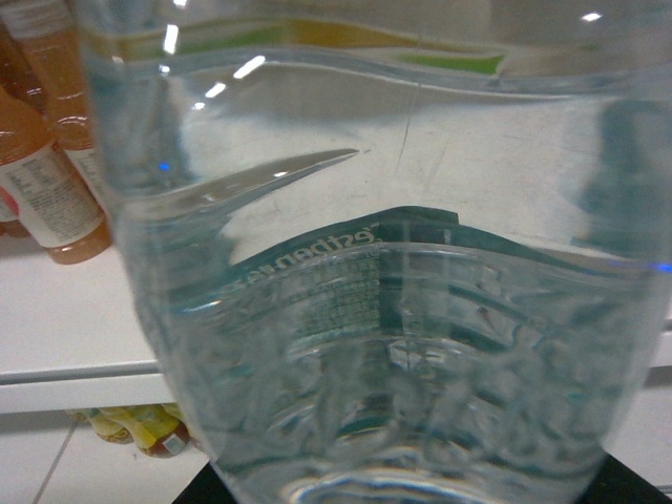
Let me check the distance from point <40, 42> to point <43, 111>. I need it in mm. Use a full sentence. Measured in 3D, the distance from point <40, 42> to point <43, 111> is 64 millimetres.
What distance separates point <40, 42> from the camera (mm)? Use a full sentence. The picture puts point <40, 42> at a depth of 289 millimetres.
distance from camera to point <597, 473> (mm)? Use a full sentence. The picture puts point <597, 473> at a depth of 73 millimetres.
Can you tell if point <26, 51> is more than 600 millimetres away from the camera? nope
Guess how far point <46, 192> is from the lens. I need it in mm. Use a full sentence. The distance from the camera to point <46, 192> comes out to 349 millimetres.
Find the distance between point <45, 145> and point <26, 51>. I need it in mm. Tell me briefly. Straight-line distance, point <45, 145> to point <26, 51>: 75 millimetres.
